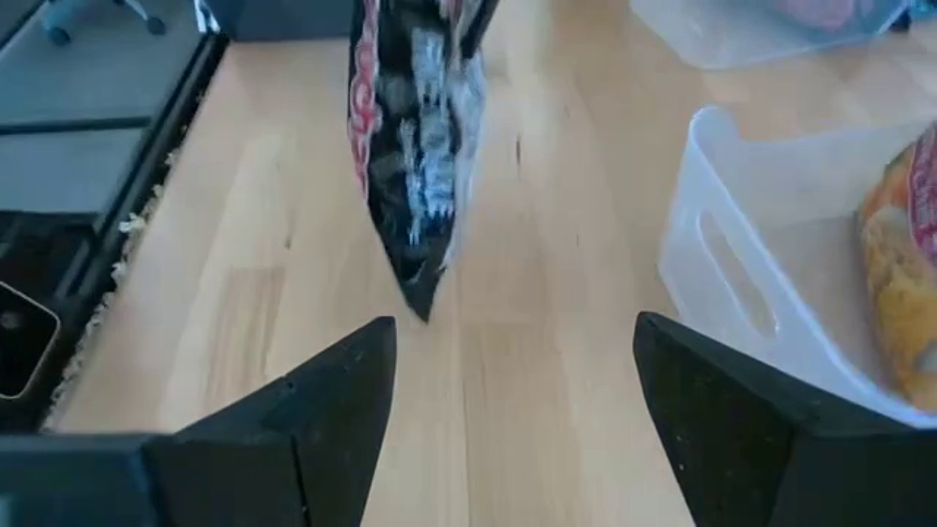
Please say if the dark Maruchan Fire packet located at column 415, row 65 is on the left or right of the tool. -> left
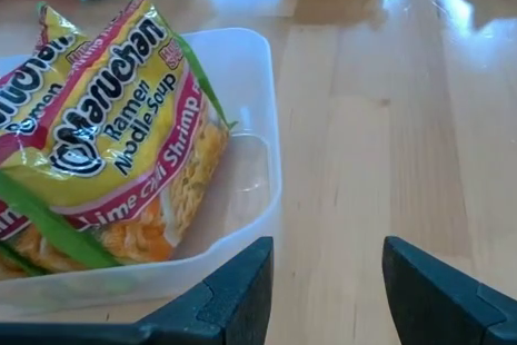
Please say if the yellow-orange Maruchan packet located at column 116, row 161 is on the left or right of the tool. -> left
